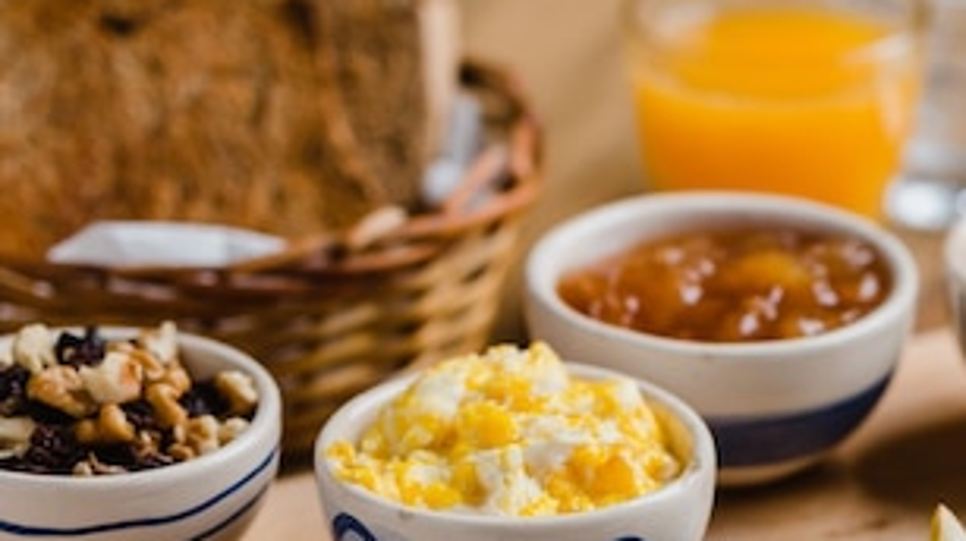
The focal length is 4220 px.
Q1. Could you estimate how far pixel column 23, row 187 is from the camera?
A1. Approximately 1.064 metres.

Q2. For this image, determine the depth of the bowl of jam seen at column 734, row 312.
A2. 0.988 metres or so.

Q3. Looking at this photo, what's the depth of pixel column 256, row 316?
A3. Close to 0.979 metres.

Q4. quick q: the bowl of scrambled egg seen at column 514, row 498 farther from cam than pixel column 36, row 152? Reply YES or NO.
A4. NO

Q5. I'd like the distance from the camera to pixel column 825, row 517.
A5. It's 0.985 metres away.

Q6. Measure how far the bowl of scrambled egg seen at column 514, row 498 and the bowl of jam seen at column 734, row 312 are from each other.
A6. About 0.127 metres.

